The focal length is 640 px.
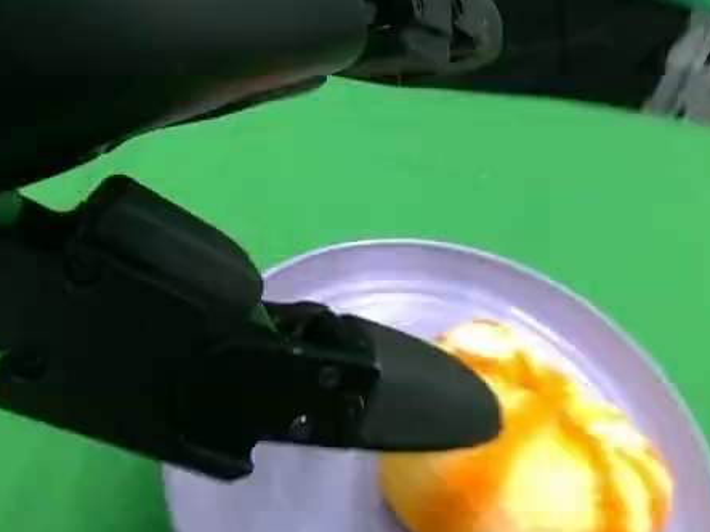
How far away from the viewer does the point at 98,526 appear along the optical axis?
0.670 ft

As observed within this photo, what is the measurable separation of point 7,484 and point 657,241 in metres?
0.348

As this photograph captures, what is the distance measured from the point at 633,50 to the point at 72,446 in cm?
75.9

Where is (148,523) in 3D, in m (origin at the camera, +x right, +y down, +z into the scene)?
(-0.066, 0.082, 0.207)

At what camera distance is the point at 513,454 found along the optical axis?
0.188 meters

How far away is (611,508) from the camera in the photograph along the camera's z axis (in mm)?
189

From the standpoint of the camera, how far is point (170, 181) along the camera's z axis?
345 mm

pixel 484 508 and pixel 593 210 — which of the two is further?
pixel 593 210

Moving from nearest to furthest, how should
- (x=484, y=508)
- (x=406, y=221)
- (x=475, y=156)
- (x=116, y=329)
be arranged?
1. (x=116, y=329)
2. (x=484, y=508)
3. (x=406, y=221)
4. (x=475, y=156)

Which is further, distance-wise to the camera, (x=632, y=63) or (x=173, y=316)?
(x=632, y=63)

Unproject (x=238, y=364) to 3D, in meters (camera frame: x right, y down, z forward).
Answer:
(-0.017, 0.014, 0.094)

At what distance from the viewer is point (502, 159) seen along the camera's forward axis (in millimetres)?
420

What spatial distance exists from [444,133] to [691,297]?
18.9cm

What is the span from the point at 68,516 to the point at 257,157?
22.6cm

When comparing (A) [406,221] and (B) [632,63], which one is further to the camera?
(B) [632,63]

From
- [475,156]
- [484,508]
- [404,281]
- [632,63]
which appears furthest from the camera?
[632,63]

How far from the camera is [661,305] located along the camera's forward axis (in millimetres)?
329

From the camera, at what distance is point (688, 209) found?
1.341 ft

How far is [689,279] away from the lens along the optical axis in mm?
350

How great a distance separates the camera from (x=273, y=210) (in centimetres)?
34.1

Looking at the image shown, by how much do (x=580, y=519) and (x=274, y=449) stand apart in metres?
0.105

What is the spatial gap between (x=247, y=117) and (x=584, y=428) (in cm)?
29.0

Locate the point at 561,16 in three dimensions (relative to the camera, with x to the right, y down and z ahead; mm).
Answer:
(248, -300, 732)
